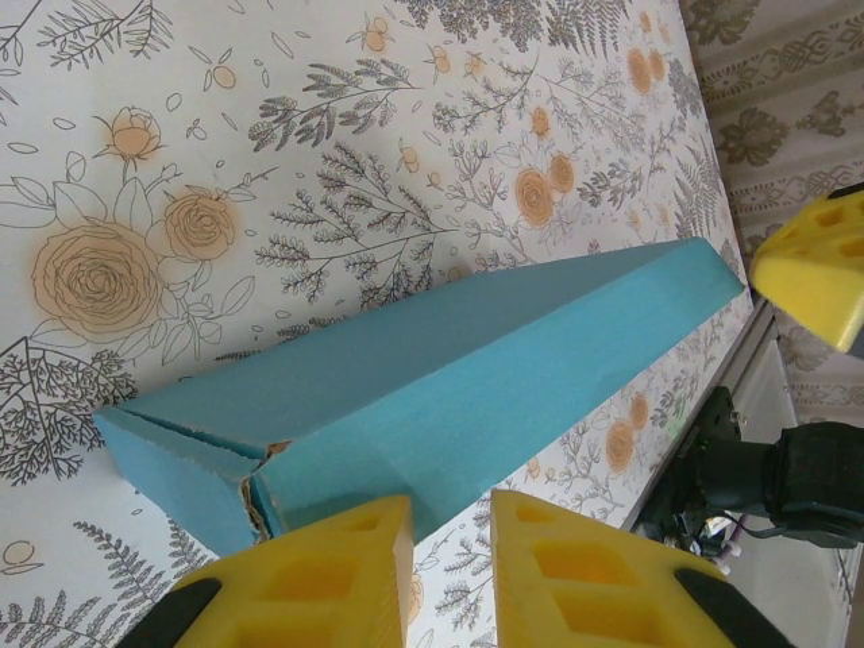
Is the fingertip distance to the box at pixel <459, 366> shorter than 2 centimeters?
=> No
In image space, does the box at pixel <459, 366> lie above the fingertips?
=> Yes
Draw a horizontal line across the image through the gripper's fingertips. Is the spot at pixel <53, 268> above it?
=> Yes
